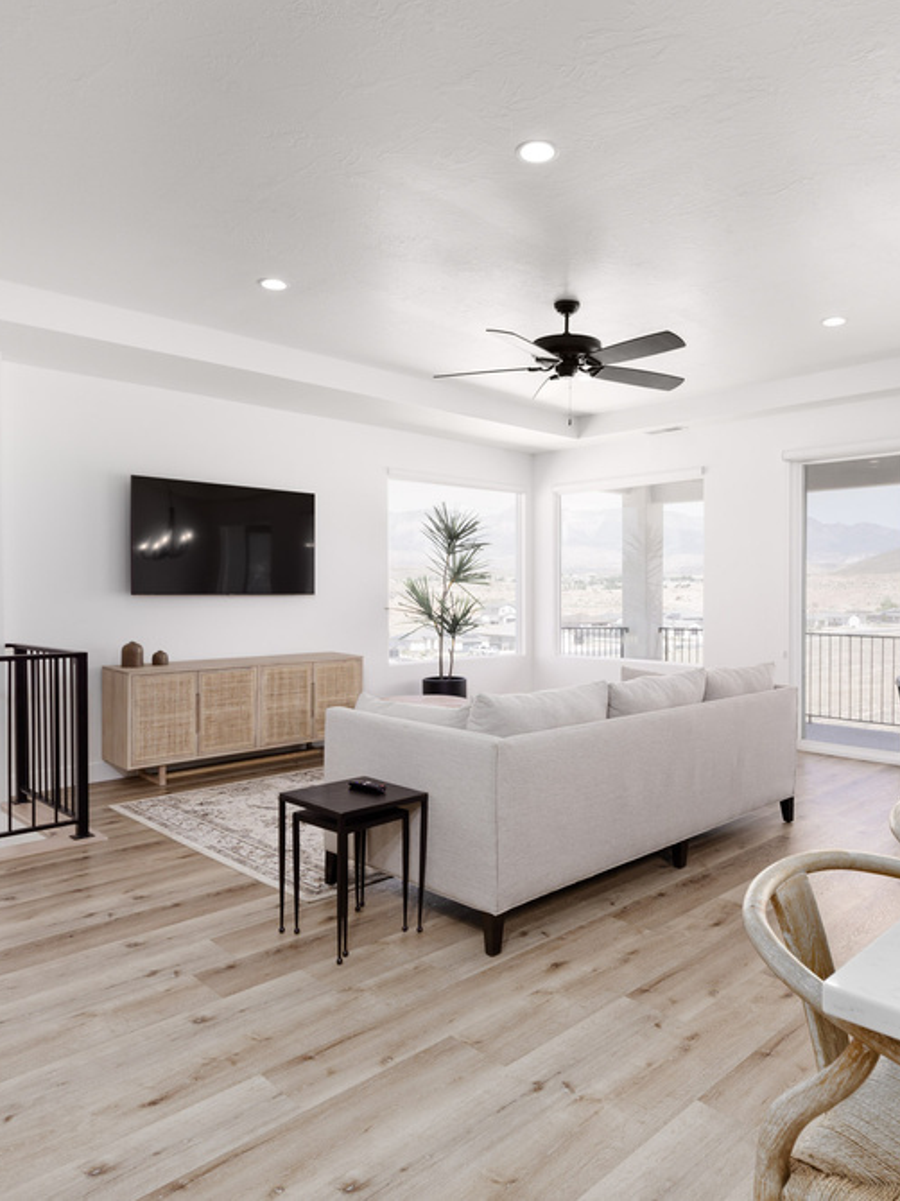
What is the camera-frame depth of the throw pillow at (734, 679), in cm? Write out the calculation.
Edge pixels: (705, 684), (773, 678)
True size across the view ≈ 34.9 cm
Size in pixels = √((773 - 705)² + (684 - 678)²) = 68 px
Focal length ≈ 840 px
Distance from the camera = focal length × true size / size in pixels = 840 × 34.9 / 68 = 431.1 cm
